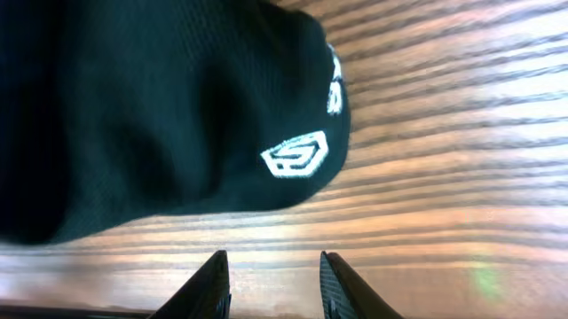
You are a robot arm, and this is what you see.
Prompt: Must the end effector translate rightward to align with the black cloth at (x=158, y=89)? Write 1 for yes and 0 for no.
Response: 0

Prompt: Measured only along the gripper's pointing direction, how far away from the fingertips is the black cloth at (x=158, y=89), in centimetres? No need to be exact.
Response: 2 cm

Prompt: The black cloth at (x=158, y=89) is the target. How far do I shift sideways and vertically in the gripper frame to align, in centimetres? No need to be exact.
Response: 4 cm to the left, 5 cm up

